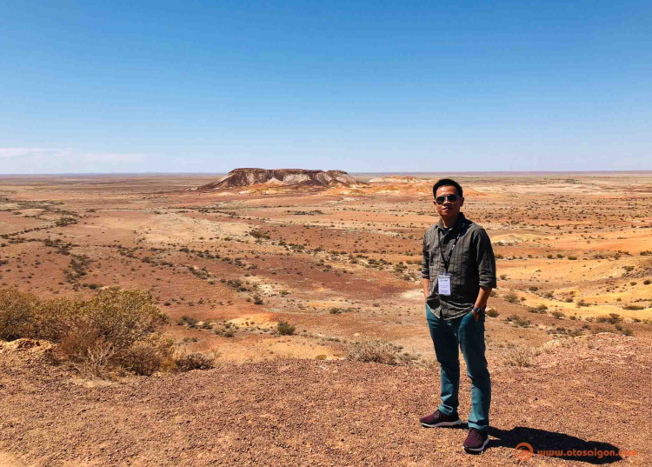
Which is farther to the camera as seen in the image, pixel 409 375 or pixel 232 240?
pixel 232 240

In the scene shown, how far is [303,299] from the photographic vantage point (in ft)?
66.5

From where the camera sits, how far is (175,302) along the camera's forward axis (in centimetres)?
1909

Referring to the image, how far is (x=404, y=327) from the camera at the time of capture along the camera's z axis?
49.7ft

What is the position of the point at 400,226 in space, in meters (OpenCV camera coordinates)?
(10.03, -0.94, 50.28)

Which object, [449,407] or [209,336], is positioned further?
[209,336]

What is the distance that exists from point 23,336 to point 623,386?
11229mm

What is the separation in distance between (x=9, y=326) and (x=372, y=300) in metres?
15.3

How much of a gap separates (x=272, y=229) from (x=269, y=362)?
4126 centimetres

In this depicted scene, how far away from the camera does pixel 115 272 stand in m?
25.2

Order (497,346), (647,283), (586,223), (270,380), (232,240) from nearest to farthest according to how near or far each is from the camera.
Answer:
(270,380) < (497,346) < (647,283) < (232,240) < (586,223)

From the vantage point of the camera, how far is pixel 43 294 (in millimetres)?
19656

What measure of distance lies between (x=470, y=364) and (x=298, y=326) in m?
12.1

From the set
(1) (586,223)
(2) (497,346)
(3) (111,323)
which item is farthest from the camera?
(1) (586,223)

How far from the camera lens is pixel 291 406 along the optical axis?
5.01 metres

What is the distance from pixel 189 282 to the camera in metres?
23.4

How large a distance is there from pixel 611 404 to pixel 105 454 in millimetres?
6161

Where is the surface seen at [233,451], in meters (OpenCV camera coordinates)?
(-0.99, 2.33, 3.98)

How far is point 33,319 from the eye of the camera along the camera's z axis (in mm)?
8406

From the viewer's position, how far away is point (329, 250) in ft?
119

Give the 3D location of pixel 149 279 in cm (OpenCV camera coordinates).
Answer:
(-1114, 292, 2358)

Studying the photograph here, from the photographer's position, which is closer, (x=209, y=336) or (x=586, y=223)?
(x=209, y=336)

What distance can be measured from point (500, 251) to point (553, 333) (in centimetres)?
2014
